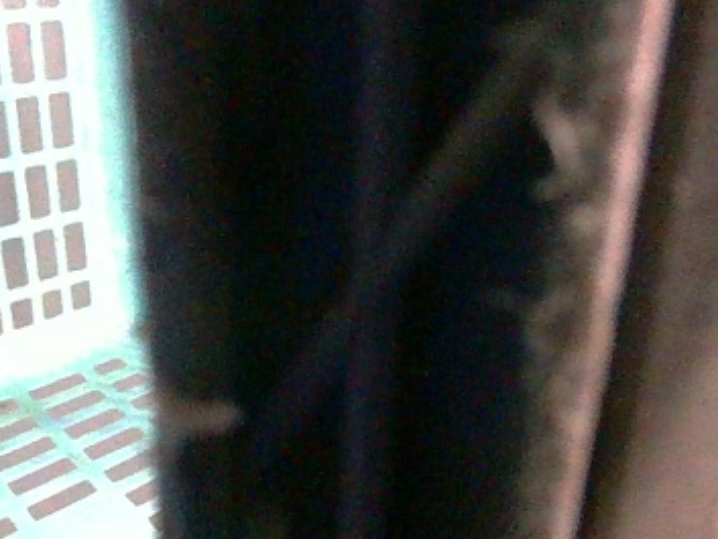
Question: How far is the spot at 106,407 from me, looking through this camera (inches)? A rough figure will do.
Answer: 12 in.

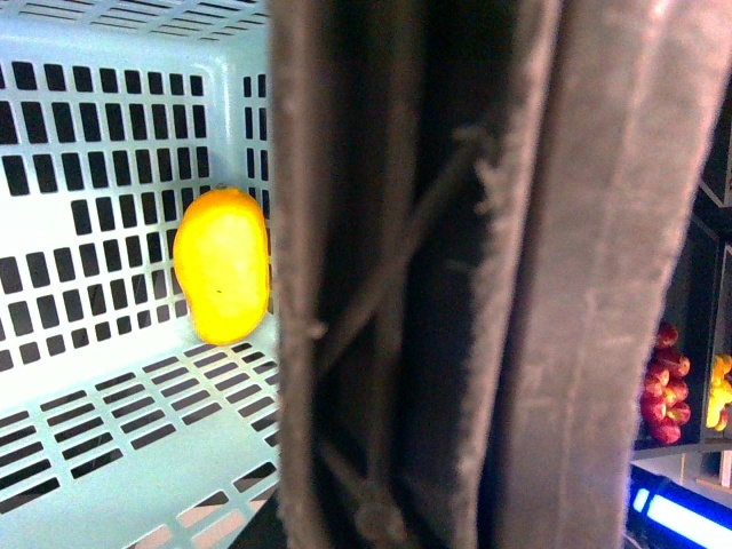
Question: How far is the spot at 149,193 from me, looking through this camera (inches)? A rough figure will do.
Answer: 11 in.

